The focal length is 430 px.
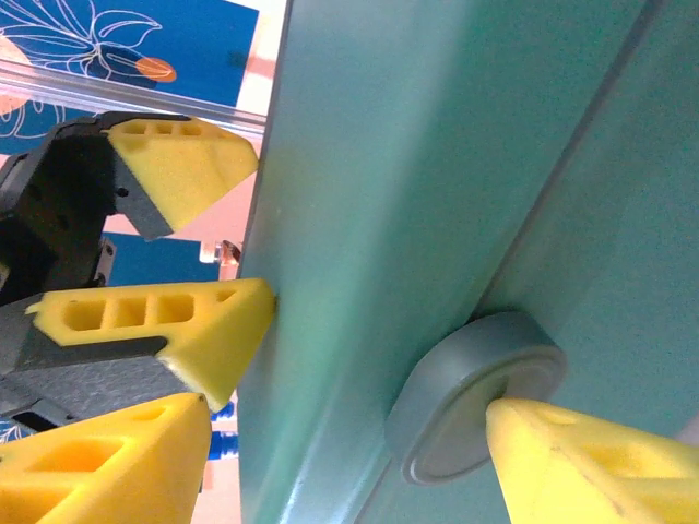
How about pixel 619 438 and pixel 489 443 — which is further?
pixel 489 443

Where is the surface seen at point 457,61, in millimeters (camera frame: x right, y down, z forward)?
(16, -29, 62)

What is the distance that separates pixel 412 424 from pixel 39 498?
0.06m

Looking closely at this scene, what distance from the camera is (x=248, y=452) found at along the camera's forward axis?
0.494ft

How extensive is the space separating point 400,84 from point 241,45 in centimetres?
64.5

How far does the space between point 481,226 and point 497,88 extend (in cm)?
2.3

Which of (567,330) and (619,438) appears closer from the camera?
(619,438)

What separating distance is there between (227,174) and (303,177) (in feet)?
0.31

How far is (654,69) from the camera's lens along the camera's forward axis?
0.228ft

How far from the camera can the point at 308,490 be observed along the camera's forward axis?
0.11m

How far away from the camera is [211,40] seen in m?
0.61

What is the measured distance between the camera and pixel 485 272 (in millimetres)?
82

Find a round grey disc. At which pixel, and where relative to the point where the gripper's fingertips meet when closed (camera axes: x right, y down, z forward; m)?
(481,382), offset (0.024, -0.011, -0.012)

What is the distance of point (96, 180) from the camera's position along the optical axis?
7.62 inches

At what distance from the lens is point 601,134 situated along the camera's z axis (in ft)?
0.24

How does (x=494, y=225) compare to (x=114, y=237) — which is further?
(x=114, y=237)

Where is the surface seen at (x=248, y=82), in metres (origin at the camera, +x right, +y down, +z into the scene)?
(-0.164, -0.298, 0.709)

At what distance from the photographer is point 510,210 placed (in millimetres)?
75
